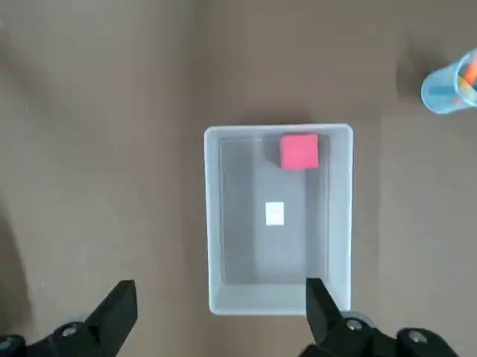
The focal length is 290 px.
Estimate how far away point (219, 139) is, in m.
0.547
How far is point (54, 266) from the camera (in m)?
0.608
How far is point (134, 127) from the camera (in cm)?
57.4
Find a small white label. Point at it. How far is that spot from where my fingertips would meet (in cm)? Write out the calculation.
Where the fingertips would meet: at (223, 280), depth ~ 15.6 cm
Small white label: at (273, 208), depth ~ 57.4 cm
Ahead = object depth - fingertip depth = 57.4 - 15.6 = 41.8 cm
Right of the fingertips ~ 7.7 cm
Down from the fingertips ~ 0.3 cm
Straight-line distance = sqrt(ahead**2 + right**2 + down**2) = sqrt(41.8**2 + 7.7**2 + 0.3**2) = 42.5 cm
